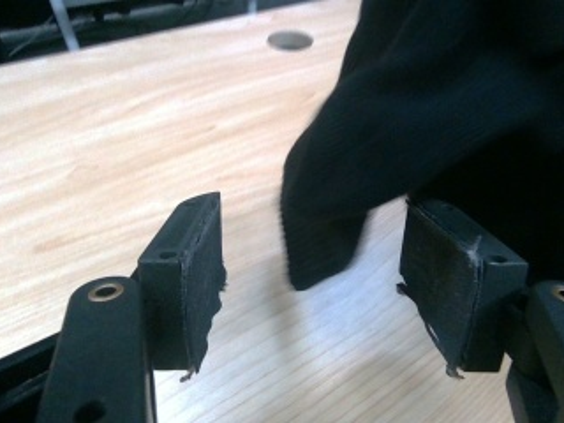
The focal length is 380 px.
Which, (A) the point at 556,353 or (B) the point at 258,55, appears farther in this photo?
(B) the point at 258,55

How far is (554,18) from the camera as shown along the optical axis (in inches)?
3.04

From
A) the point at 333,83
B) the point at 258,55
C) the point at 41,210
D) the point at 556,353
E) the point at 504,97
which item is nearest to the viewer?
the point at 556,353

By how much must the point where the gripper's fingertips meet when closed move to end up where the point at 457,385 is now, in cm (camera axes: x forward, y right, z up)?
(6.3, 7.3, -7.3)

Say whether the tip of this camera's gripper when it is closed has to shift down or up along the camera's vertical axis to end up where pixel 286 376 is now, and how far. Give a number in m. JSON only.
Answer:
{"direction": "down", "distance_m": 0.069}

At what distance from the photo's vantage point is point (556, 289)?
68mm

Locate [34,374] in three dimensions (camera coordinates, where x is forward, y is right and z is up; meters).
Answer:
(0.063, -0.042, -0.027)

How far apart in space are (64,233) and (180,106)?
147mm

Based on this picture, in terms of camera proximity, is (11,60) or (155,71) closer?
(155,71)

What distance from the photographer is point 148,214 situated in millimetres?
242

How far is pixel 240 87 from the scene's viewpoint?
35.0 centimetres

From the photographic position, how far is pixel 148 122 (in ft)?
1.009

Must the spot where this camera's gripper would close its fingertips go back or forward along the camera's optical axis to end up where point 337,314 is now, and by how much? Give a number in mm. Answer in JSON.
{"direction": "forward", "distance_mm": 86}

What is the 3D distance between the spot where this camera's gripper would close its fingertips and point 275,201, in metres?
0.140

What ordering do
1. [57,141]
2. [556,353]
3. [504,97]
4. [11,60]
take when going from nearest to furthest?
[556,353] < [504,97] < [57,141] < [11,60]

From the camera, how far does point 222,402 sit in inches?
6.64

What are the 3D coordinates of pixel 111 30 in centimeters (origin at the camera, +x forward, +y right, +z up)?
(167.7, -75.4, 80.0)

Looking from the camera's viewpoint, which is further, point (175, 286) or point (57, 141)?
point (57, 141)

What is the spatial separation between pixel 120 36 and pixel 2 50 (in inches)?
17.74

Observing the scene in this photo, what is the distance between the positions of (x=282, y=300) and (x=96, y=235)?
0.120 m

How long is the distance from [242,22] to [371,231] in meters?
0.332

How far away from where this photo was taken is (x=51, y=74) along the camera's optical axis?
35.4cm

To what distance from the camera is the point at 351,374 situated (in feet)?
0.587

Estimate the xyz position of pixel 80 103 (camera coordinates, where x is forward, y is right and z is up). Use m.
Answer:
(0.324, -0.172, 0.093)

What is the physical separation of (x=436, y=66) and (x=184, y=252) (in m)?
0.068

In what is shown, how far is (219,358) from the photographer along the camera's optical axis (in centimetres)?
18.2

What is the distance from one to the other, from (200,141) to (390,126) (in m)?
0.226
